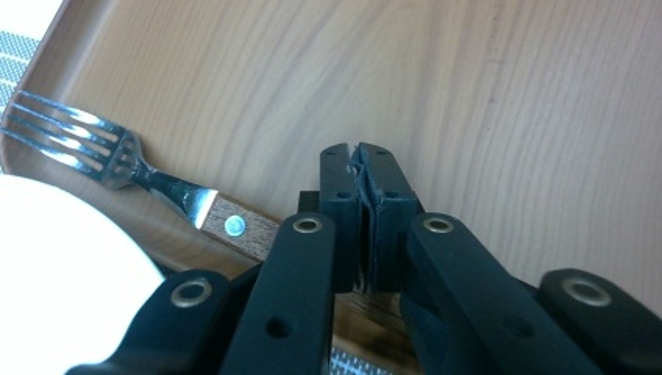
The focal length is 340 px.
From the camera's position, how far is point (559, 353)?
0.046 meters

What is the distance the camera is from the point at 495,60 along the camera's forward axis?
112 mm

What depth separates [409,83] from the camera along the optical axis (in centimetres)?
11.6

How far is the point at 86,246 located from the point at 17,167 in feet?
0.245

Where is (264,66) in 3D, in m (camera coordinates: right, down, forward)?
(-0.026, -0.047, 0.131)

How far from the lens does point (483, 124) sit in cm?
10.8

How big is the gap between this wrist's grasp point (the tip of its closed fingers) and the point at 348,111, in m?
0.025

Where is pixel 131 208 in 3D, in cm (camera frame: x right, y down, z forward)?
(-7.6, 0.8, 12.8)

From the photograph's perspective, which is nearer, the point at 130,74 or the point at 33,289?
the point at 33,289

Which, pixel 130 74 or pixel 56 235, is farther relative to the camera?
pixel 130 74

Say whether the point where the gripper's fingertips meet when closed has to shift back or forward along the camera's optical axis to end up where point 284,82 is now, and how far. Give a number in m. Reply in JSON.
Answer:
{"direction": "forward", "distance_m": 0.019}

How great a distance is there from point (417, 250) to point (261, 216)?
0.046 metres

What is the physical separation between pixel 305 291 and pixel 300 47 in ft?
0.332

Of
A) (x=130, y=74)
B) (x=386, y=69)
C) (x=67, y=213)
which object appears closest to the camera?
(x=67, y=213)

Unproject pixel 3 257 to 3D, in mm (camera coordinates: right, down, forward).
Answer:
(-107, 23, 110)

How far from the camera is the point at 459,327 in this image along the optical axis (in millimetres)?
54

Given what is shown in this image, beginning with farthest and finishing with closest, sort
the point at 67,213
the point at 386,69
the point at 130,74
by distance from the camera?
the point at 130,74 > the point at 386,69 > the point at 67,213

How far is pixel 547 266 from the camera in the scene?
9.5cm

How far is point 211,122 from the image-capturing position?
5.11 inches

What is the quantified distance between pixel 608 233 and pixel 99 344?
0.520 ft

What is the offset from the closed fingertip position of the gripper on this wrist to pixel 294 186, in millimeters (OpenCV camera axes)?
(-17, 4, 9)

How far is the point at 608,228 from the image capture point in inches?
3.70

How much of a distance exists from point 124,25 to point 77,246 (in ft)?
0.348

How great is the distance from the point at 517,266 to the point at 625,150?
0.046 m

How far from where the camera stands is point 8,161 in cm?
13.7

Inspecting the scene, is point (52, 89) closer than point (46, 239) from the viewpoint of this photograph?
No

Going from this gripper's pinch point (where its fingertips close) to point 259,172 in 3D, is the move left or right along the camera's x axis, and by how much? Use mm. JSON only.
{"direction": "left", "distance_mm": 30}
